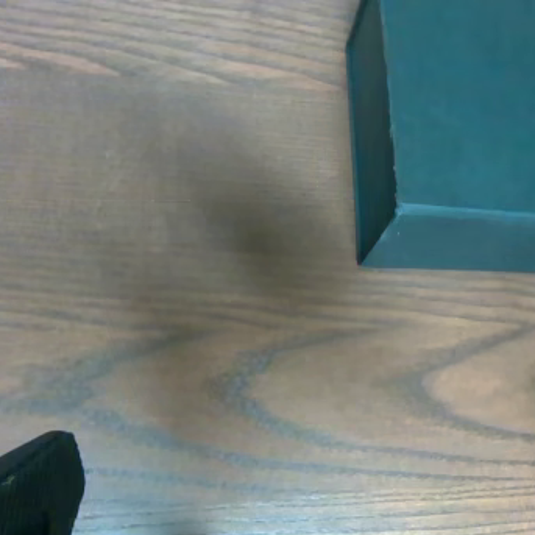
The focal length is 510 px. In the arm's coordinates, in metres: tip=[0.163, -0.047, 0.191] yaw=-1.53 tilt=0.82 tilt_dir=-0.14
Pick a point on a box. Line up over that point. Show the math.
Box: pixel (532, 173)
Going straight down, the gripper lands at: (237, 462)
Offset right in the image: about 0.149 m
Offset up in the image: about 0.153 m
Image right, in the arm's axes = (cos(yaw), sin(yaw)) = (cos(-1.53), sin(-1.53)) = (0.041, -0.999)
Image up, in the arm's axes = (-sin(yaw), cos(yaw)) = (0.999, 0.041)
Move = offset right * image right + offset up * image up = 0.149 * (0.041, -0.999) + 0.153 * (0.999, 0.041) = (0.159, -0.143) m
Goal = tip + move = (0.163, -0.047) + (0.159, -0.143) = (0.322, -0.190) m
Length of the move = sqrt(0.159^2 + (-0.143)^2) = 0.214 m
Lined up before the move (within 0.02 m)? 0.214 >= 0.02, so no
